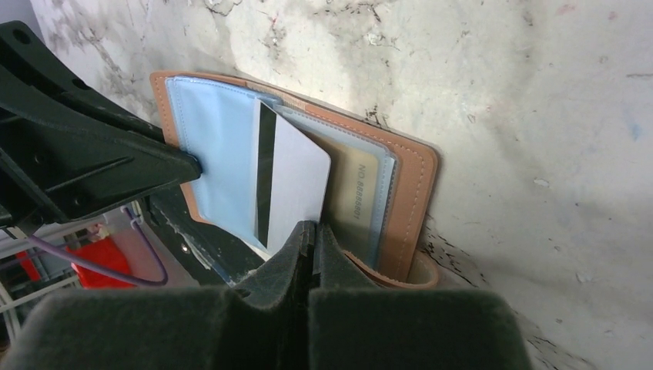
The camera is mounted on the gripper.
Estimate depth: the surface at (430, 99). (Unit: cm) Leave out the unit.
=> 10.2
Where along the depth axis is the surface at (564, 112), counting from the camera, in cm? Leave out the unit.
=> 8.0
Please report the distance between the lens and the surface at (245, 290). (Unit: cm) Leave out the unit.
=> 7.6
Depth-wise, how much farther is the surface at (257, 118) than the surface at (579, 169), in cm? Leave out the unit.
=> 7.5
What's the range from the camera to the surface at (443, 94), in cm? Leave out the unit.
=> 9.9
I'm checking: the surface at (519, 113) further than 5 centimetres from the camera? (Y/N)
=> Y.
Kindly provide the distance between the surface at (257, 118) and the surface at (519, 113). (Unit: cm) Leave out the unit.
=> 10.9
